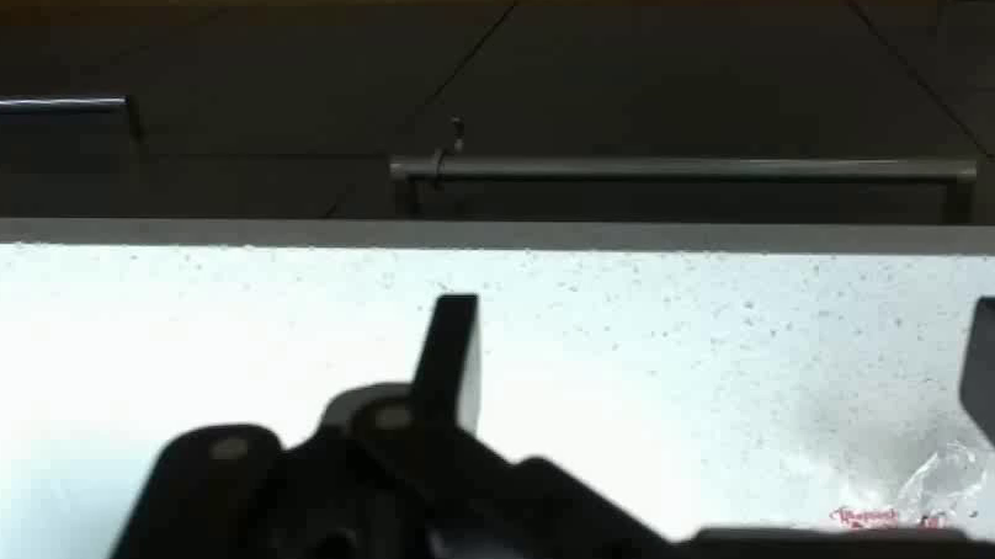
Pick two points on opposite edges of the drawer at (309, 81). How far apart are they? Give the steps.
Actual size ~ 34.7 cm
Endpoints: (88, 88), (449, 77)
Size in pixels = sqrt((449 - 88)**2 + (88 - 77)**2) = 361 px
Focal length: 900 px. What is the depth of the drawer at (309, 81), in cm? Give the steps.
Depth = focal length * actual size / size in pixels = 900 * 34.7 / 361 = 86.5 cm
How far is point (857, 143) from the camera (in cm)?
62.7
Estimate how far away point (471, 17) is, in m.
1.138
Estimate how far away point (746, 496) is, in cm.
52.7
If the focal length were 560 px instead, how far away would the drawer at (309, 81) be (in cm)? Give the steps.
Depth = focal length * actual size / size in pixels = 560 * 34.7 / 361 = 53.8 cm
